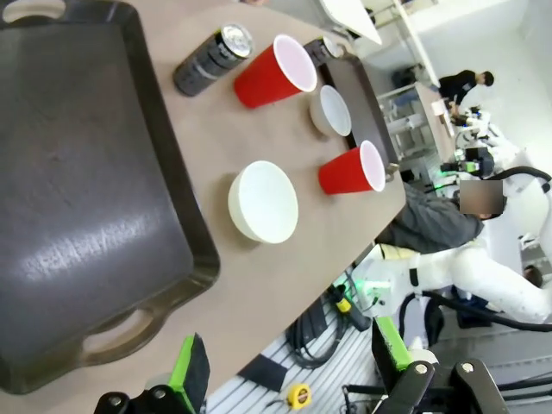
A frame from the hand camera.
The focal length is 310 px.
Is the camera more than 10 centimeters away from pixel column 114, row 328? Yes.
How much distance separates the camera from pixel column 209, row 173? Around 40.8 centimeters.
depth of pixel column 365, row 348 Looks like 89.7 centimeters.
